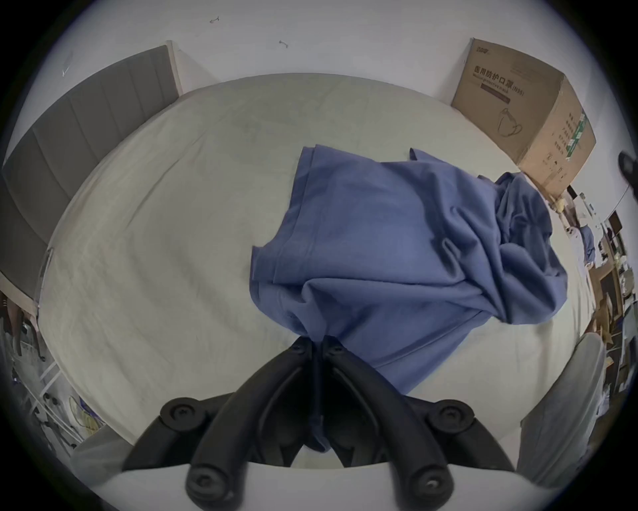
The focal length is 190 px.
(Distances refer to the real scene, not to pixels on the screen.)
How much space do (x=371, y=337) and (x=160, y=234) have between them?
0.213 metres

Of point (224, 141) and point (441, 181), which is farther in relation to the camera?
point (224, 141)

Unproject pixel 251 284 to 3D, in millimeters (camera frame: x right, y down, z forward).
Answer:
(-49, 20, 130)

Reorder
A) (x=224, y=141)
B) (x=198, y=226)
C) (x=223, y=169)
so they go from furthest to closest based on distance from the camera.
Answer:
1. (x=224, y=141)
2. (x=223, y=169)
3. (x=198, y=226)

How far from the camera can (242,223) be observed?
0.516 ft

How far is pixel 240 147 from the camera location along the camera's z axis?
0.219m

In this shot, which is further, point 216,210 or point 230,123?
point 230,123

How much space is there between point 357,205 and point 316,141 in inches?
5.48

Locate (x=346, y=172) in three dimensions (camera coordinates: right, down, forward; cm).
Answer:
(2.6, -8.3, 17.4)

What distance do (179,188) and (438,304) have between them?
295 mm

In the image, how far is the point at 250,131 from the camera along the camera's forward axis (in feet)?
0.800

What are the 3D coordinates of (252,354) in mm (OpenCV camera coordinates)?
(-44, 64, 108)

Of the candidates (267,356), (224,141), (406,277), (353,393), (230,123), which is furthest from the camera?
(230,123)

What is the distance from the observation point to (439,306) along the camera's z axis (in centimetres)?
12.9

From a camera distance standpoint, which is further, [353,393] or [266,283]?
[266,283]

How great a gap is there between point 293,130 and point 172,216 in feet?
0.678

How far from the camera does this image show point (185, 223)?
154 mm

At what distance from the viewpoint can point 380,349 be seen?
114 millimetres

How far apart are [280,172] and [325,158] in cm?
5.1

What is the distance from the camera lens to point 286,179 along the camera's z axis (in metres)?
0.187

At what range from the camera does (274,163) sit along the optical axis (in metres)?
0.201

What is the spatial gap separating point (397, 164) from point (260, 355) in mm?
220

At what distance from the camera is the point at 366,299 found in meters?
0.120
